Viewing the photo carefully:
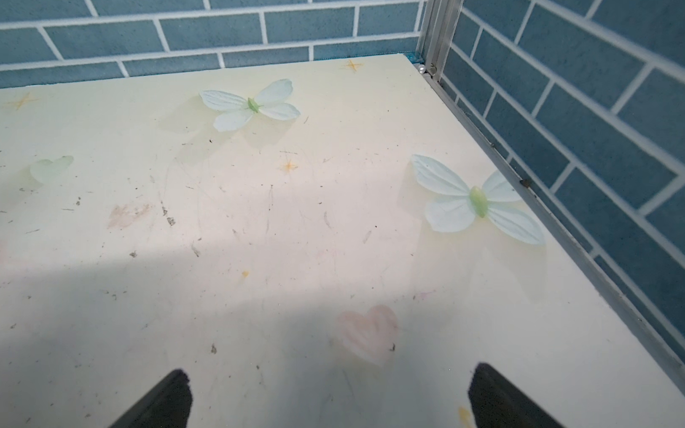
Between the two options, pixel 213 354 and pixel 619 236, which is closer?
pixel 213 354

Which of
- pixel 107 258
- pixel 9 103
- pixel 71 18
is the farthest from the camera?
pixel 71 18

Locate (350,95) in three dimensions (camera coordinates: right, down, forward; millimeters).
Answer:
(9, -128, 333)

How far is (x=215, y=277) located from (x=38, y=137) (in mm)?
251

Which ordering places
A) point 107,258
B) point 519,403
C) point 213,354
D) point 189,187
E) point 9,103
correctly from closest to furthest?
point 519,403
point 213,354
point 107,258
point 189,187
point 9,103

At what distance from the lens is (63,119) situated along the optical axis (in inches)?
11.01

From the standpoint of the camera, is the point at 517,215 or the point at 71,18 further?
the point at 71,18

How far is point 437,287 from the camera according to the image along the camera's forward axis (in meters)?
0.191

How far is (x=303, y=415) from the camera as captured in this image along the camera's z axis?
141mm

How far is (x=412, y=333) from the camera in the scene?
17.1cm

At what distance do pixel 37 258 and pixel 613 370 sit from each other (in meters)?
0.365

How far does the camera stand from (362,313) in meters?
0.177

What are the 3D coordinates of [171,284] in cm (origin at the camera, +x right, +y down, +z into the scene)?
(-11.1, 4.3, 17.7)

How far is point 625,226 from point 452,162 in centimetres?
13.8

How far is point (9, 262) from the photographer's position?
0.180m

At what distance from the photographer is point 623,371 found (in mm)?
168

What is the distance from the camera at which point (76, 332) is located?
0.156m

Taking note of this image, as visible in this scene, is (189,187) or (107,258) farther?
(189,187)

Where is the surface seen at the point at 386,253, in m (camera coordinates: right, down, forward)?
(0.031, 0.026, 0.204)

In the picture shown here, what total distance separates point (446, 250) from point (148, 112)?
320 mm

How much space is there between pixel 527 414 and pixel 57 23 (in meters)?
0.512

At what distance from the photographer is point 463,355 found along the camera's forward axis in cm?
16.6

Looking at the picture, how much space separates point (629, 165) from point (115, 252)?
38.4 cm
